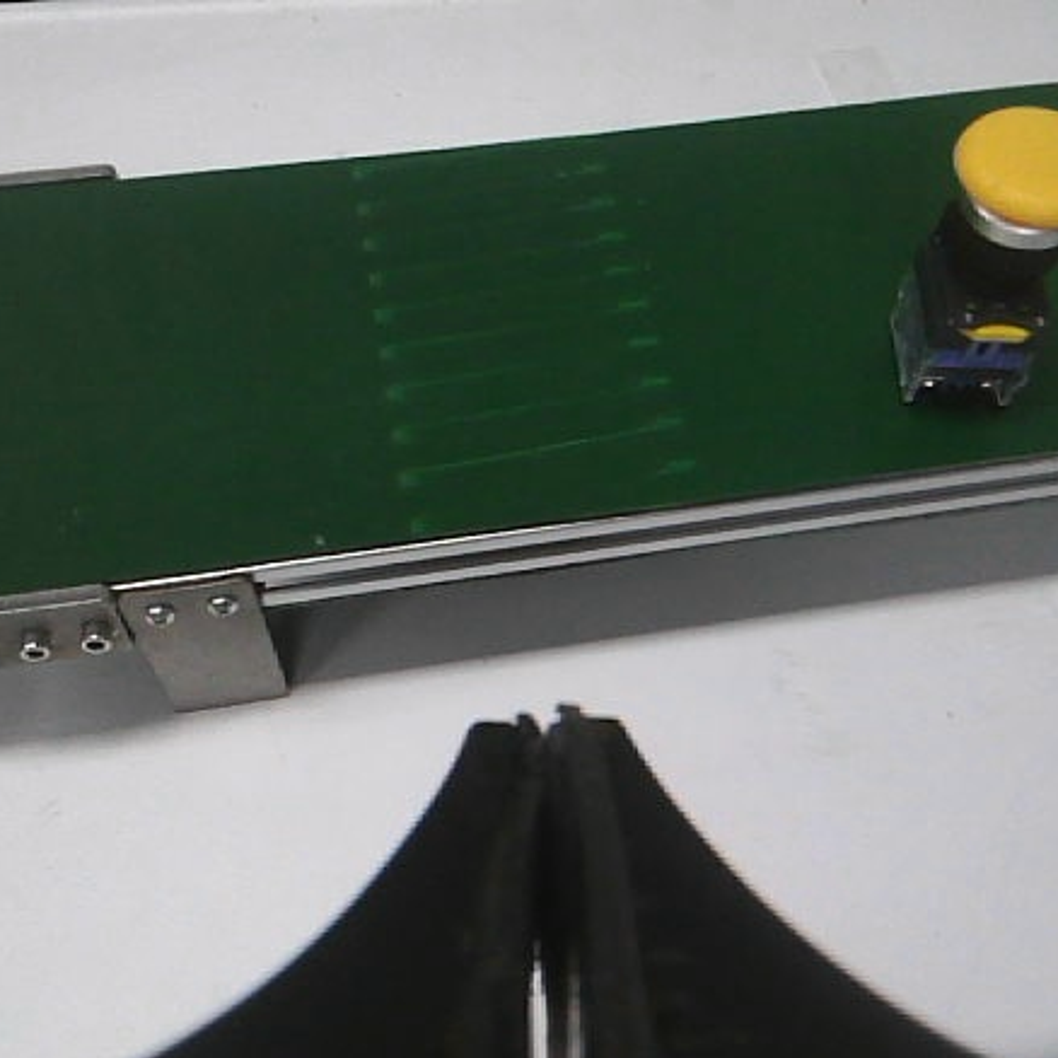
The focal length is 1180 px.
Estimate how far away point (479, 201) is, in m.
0.38
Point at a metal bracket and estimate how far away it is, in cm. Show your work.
Pixel: (199, 634)
Endpoints: (143, 652), (267, 631)
Apparent size = √((267 - 143)² + (652 - 631)²) = 126 px
True size ≈ 3.4 cm
Depth = focal length × true size / apparent size = 1180 × 3.4 / 126 = 31.8 cm
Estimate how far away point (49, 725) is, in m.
0.35
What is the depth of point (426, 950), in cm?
7.6
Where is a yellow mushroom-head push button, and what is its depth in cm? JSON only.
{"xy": [1037, 170], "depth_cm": 28.4}
